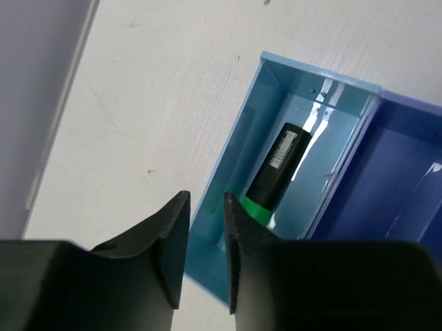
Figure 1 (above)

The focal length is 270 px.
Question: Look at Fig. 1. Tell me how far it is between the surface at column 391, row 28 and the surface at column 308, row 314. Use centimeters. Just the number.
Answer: 25.1

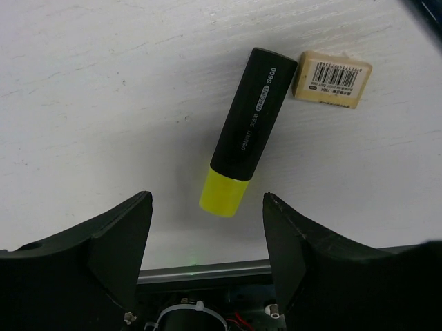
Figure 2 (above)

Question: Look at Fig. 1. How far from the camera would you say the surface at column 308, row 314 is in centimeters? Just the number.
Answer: 2.9

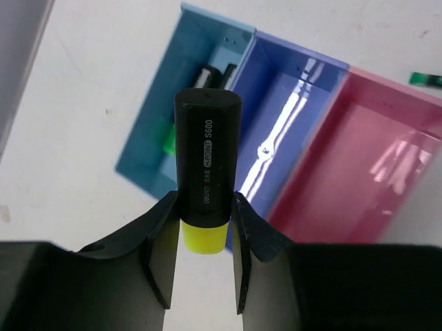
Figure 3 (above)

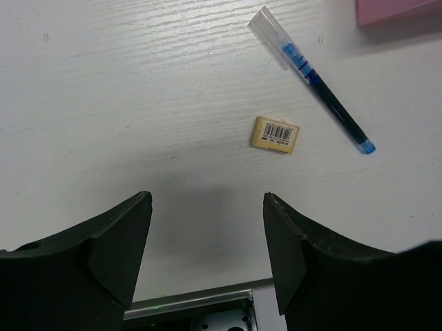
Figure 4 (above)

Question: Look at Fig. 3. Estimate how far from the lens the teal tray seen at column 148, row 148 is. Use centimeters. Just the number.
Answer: 29.2

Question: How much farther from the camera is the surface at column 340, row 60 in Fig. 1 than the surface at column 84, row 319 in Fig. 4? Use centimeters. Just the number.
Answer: 14.2

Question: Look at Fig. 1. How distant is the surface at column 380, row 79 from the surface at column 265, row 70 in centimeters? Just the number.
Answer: 9.9

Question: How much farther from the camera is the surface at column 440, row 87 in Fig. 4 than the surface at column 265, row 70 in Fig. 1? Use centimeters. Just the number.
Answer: 3.1

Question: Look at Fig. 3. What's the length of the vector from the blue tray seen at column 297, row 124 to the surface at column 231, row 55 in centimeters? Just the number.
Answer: 10.3

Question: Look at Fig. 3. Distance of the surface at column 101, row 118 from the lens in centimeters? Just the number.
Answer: 36.1

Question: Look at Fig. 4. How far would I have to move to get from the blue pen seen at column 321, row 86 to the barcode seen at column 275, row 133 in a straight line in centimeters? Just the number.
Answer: 4.9

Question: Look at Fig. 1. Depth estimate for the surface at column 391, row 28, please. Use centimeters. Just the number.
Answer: 20.7

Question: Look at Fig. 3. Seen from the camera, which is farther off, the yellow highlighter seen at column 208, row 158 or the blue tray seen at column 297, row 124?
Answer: blue tray

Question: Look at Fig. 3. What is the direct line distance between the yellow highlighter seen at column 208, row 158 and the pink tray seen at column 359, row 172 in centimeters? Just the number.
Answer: 19.3

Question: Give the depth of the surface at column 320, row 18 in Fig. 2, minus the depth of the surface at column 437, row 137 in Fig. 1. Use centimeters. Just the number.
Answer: -4.3

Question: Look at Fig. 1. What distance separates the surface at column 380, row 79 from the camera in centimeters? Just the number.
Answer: 21.0

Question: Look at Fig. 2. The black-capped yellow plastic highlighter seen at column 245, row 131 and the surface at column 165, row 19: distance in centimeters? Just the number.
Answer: 7.2

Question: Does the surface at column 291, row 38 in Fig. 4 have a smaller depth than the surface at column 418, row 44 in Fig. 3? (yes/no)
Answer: yes

